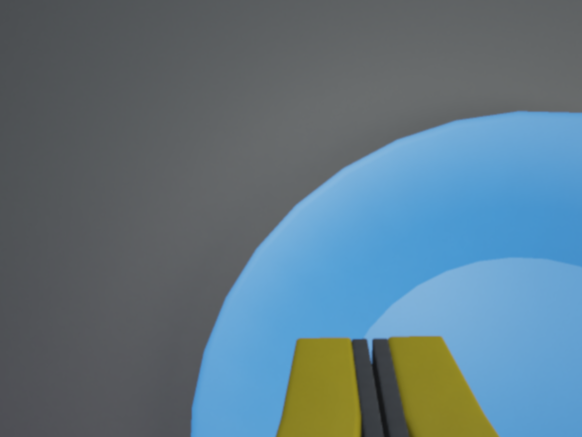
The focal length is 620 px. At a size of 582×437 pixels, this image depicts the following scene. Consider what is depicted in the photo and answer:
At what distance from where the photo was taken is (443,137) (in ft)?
0.744

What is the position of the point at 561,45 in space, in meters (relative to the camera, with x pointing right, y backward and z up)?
(0.106, -0.243, 0.068)

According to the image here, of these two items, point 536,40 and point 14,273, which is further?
point 14,273

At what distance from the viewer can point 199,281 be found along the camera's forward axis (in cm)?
25.9

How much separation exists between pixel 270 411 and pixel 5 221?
139 mm

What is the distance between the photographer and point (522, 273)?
24.1 centimetres

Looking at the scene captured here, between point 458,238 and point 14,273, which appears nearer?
point 458,238

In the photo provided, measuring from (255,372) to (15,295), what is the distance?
0.112 metres

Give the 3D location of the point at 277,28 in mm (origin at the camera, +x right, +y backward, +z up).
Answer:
(-5, -254, 78)

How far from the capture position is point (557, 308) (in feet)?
0.788

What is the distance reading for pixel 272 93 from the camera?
254 mm

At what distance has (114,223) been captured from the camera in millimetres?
262

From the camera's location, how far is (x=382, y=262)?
242mm

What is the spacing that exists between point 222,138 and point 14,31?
102 millimetres

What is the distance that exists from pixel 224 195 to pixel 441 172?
88 mm

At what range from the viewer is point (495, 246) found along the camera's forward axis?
0.241 meters
